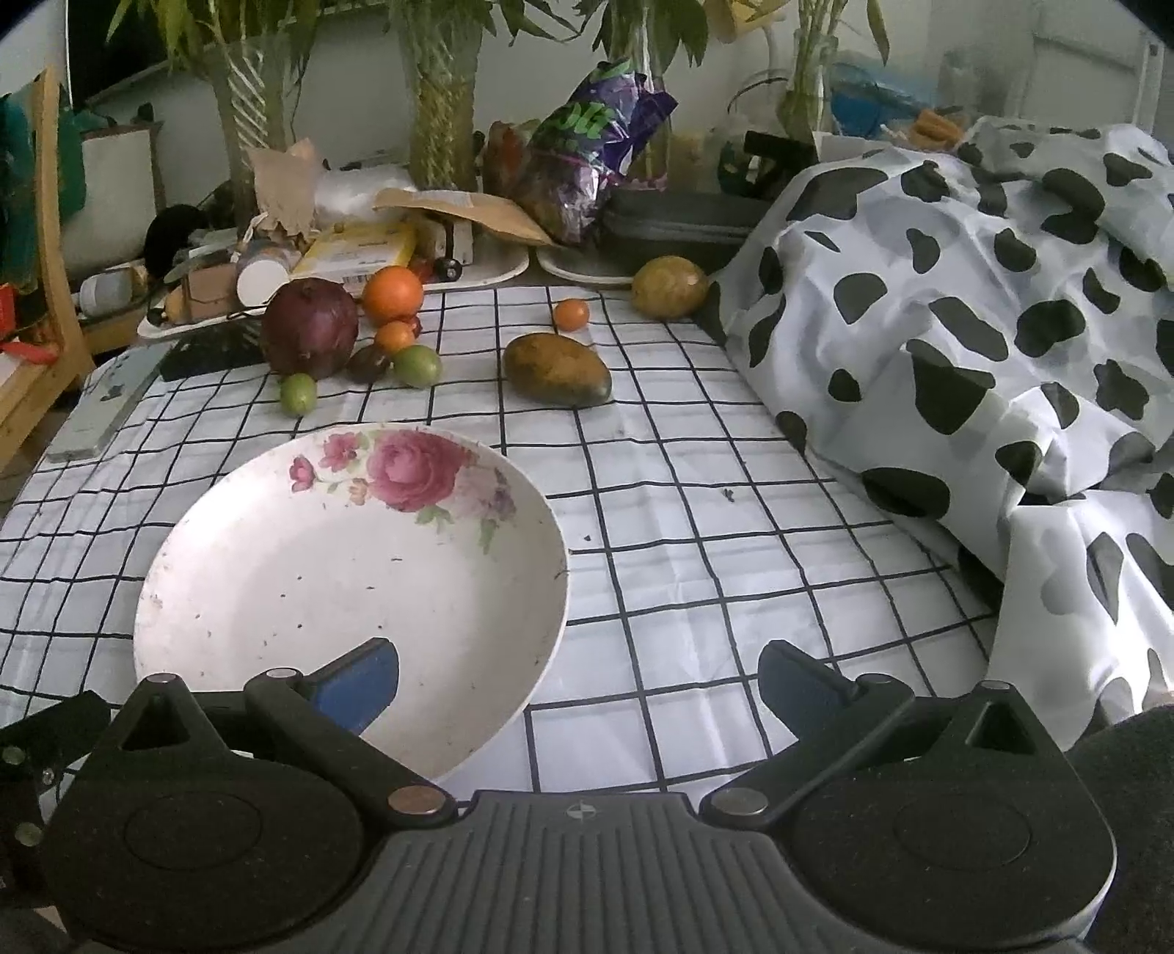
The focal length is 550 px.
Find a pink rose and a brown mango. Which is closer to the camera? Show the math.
Pink rose: pixel (414, 470), depth ≈ 28.0 cm
Brown mango: pixel (557, 368), depth ≈ 33.1 cm
Compare the depths: 28.0 < 33.1
Closer: pink rose
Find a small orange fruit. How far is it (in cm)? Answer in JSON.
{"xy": [571, 315], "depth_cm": 41.5}
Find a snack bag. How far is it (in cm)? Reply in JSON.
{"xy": [594, 161], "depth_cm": 45.7}
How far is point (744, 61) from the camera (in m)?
0.809
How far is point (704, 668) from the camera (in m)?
0.225
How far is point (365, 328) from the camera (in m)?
0.421
